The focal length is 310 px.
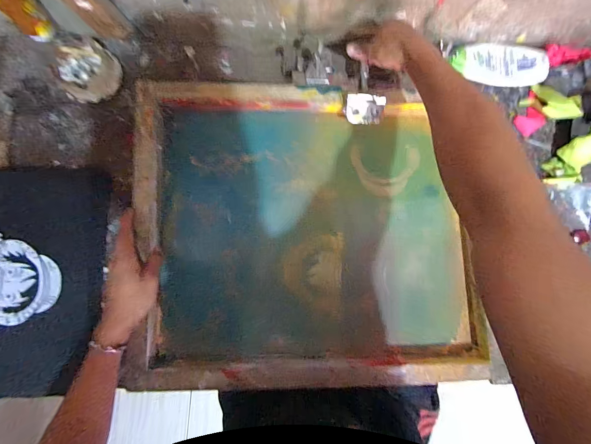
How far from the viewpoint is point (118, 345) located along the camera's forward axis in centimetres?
40.5

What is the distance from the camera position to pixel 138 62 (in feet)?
1.709

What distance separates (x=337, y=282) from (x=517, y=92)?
0.469m

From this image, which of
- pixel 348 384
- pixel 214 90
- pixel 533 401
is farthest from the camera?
pixel 214 90

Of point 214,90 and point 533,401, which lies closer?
point 533,401

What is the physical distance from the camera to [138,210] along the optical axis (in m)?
0.459

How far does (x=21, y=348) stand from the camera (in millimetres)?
440

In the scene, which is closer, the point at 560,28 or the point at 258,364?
the point at 258,364

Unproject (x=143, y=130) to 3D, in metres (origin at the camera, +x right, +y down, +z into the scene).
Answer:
(-0.231, -0.139, 0.470)

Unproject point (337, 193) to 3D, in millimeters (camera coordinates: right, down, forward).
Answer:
(70, -47, 507)

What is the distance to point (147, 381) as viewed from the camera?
17.05 inches

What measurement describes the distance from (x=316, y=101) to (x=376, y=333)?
0.378 meters

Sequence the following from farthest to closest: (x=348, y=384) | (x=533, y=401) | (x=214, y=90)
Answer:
(x=214, y=90)
(x=348, y=384)
(x=533, y=401)

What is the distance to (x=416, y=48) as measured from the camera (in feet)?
1.217

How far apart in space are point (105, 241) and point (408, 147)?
51.8cm

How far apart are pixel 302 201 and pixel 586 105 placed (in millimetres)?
487

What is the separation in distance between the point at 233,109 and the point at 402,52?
262mm

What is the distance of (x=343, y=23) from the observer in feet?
1.712

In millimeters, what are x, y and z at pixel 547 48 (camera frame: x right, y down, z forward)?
(430, -295, 526)

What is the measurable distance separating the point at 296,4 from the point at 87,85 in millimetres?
353

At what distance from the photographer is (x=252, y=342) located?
0.459 meters

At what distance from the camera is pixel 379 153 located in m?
0.523
